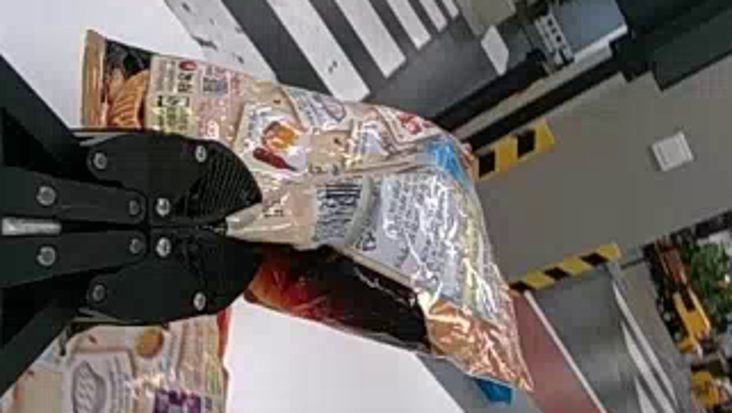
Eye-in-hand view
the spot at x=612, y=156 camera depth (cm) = 196
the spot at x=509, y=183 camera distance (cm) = 218
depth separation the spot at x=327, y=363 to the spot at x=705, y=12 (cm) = 51
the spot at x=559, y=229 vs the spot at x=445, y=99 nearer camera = spot at x=559, y=229
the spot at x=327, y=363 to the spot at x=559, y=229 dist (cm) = 187
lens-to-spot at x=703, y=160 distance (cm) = 183
